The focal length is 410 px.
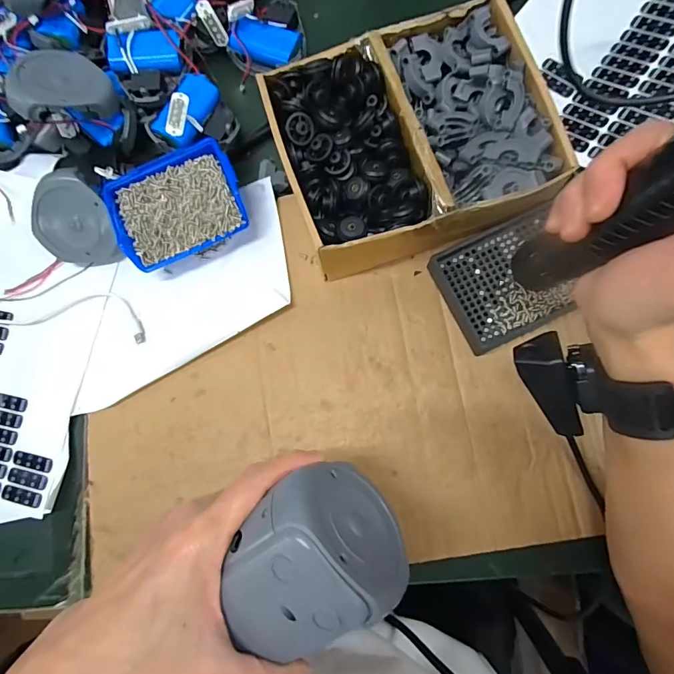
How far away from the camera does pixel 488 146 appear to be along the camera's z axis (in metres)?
0.32

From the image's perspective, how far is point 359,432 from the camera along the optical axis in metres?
0.34

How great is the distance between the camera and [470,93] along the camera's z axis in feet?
1.08

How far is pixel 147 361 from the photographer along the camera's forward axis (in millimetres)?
365

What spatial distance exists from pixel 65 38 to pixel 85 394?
1.110 ft

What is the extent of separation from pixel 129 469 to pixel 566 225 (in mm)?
366

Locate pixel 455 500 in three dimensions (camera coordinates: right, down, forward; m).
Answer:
(0.094, 0.130, 0.327)

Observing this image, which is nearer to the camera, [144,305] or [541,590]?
[144,305]

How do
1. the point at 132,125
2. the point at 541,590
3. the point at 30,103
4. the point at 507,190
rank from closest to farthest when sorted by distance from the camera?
the point at 507,190
the point at 30,103
the point at 132,125
the point at 541,590

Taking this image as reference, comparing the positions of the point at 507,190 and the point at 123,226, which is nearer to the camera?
the point at 507,190

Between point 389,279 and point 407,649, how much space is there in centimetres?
28.8

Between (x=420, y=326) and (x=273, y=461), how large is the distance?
0.594 ft

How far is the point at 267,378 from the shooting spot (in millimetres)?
356

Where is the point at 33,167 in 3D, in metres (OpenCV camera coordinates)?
(-0.292, -0.163, 0.396)

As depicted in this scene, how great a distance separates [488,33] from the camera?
1.082 ft

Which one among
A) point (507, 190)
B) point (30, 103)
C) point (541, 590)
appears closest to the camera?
point (507, 190)

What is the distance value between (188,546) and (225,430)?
0.15 meters

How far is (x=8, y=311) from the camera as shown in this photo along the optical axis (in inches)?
15.33

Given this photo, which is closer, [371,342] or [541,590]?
[371,342]

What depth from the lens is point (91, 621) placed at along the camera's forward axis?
19.5 cm

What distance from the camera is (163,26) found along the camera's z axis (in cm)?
37.6

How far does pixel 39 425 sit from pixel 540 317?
0.44 metres

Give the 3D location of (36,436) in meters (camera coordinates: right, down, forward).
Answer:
(-0.266, 0.088, 0.365)
